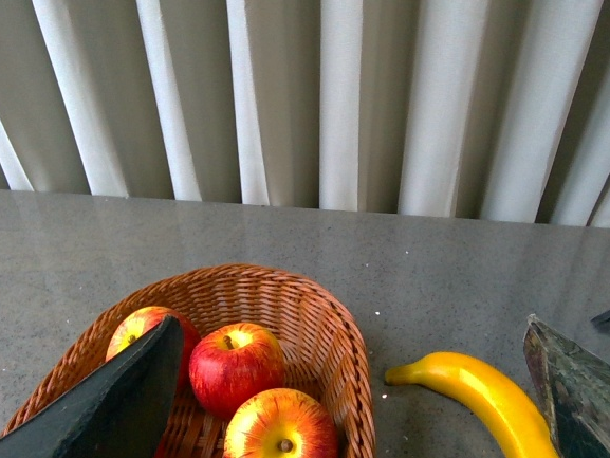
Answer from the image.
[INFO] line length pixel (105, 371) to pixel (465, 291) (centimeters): 49.1
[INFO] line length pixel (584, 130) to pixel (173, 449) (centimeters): 65.7
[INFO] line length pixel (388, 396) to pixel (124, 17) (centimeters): 62.0
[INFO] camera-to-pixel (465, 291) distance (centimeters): 50.7
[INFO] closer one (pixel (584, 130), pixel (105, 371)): pixel (105, 371)
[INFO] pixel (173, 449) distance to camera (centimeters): 31.5
